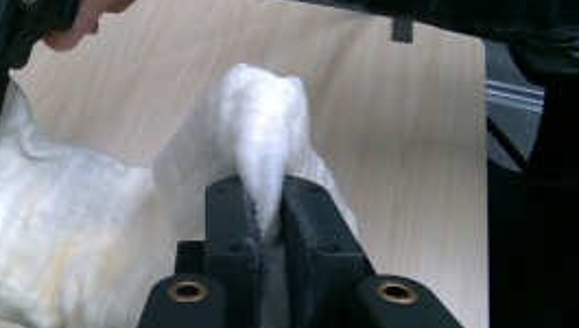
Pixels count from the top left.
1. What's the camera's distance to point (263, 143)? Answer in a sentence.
Point (263, 143) has a depth from the camera of 11.3 centimetres.
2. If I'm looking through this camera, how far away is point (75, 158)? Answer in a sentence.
The depth at point (75, 158) is 17.3 centimetres.
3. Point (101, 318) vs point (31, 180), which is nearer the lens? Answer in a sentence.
When point (101, 318) and point (31, 180) are compared by distance to the camera, the closer is point (101, 318).
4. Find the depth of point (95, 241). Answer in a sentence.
The camera sees point (95, 241) at a depth of 15.2 centimetres.
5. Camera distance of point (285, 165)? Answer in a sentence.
The distance from the camera to point (285, 165) comes out to 11.5 centimetres.
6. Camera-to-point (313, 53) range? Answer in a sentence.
Point (313, 53) has a depth from the camera of 49.3 centimetres.
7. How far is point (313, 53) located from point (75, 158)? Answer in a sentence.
A string stretched from point (313, 53) to point (75, 158) would measure 35.3 centimetres.
